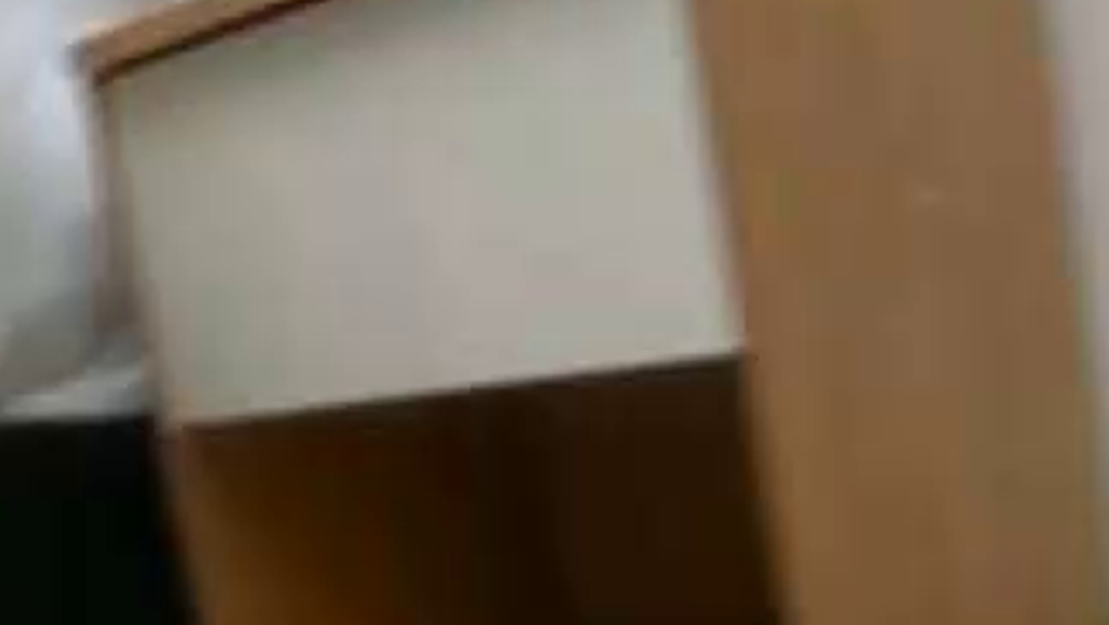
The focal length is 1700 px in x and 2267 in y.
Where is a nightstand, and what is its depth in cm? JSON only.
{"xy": [602, 255], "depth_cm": 71.9}
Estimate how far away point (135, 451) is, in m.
1.020
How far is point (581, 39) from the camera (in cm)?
69.4
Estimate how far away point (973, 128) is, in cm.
83.0
